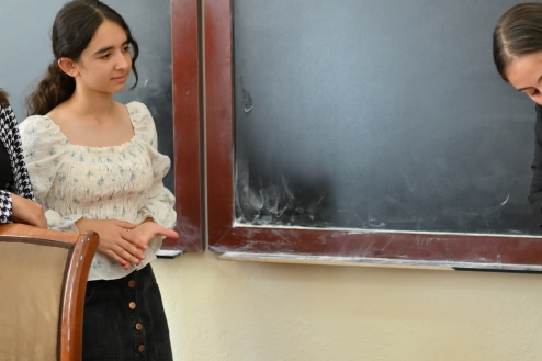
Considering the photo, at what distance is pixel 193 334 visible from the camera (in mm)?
2779

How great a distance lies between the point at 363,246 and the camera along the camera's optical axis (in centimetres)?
258

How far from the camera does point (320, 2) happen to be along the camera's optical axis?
2.57m

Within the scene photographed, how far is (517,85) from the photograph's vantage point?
187 centimetres

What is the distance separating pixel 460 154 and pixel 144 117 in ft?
2.72

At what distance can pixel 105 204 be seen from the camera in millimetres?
2262

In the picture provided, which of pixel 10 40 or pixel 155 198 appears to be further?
pixel 10 40

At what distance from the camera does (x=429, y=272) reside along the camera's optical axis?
258cm

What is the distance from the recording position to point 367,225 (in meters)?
2.59

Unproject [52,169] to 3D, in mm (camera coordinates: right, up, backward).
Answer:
(-506, 25, -2224)

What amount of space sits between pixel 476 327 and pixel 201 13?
1.14 metres

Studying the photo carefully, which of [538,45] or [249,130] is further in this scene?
[249,130]

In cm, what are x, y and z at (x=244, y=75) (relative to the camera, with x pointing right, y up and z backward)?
(-7, 29, -263)

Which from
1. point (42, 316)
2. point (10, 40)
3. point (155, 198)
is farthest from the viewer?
point (10, 40)

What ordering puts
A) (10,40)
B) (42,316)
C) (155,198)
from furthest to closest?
(10,40)
(155,198)
(42,316)

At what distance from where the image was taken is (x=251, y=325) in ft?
8.96

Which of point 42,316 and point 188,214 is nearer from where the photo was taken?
point 42,316

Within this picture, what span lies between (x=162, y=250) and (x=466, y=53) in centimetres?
100

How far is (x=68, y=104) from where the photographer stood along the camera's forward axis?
234cm

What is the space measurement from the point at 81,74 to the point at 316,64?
25.7 inches

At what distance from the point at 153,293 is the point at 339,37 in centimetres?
84

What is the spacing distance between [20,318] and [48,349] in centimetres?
9

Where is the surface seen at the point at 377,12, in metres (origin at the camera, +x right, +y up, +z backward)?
(0.28, 0.45, -2.52)
